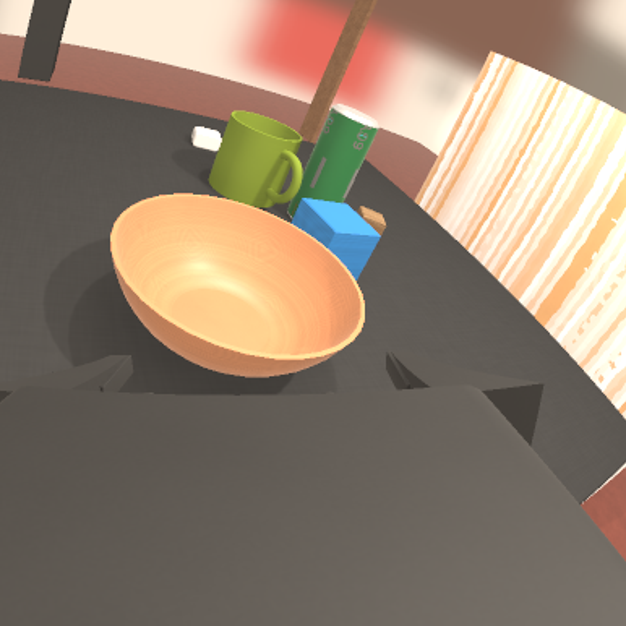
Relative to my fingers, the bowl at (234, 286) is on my left.
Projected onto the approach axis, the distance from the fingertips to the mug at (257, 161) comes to 33.7 cm.
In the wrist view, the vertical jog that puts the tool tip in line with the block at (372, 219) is 1.5 cm up.
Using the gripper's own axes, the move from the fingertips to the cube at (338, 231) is 5.2 cm right, 1.6 cm up and 23.8 cm forward.
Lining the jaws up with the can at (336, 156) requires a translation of 6.0 cm right and 8.3 cm up.
